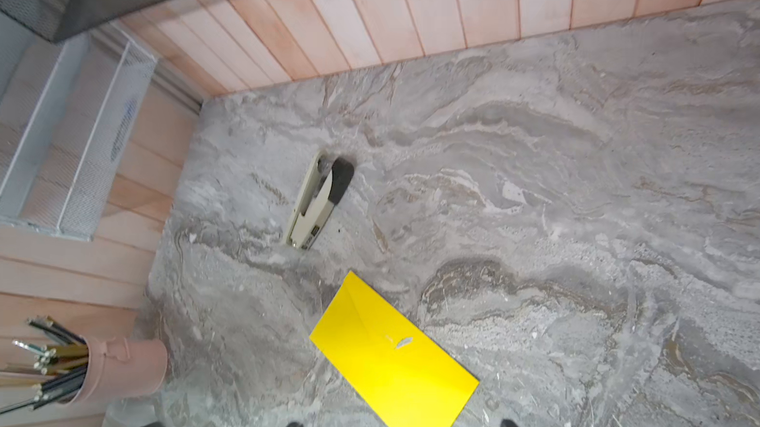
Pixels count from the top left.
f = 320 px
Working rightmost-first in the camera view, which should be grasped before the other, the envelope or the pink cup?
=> The envelope.
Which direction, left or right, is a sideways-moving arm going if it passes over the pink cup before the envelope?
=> Right.
